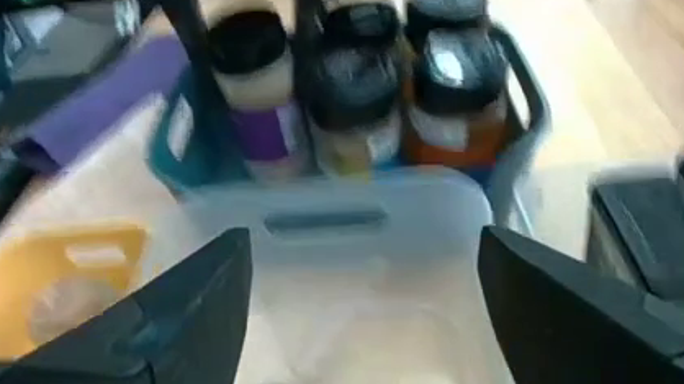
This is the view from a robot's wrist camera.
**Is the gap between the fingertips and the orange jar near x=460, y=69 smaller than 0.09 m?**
no

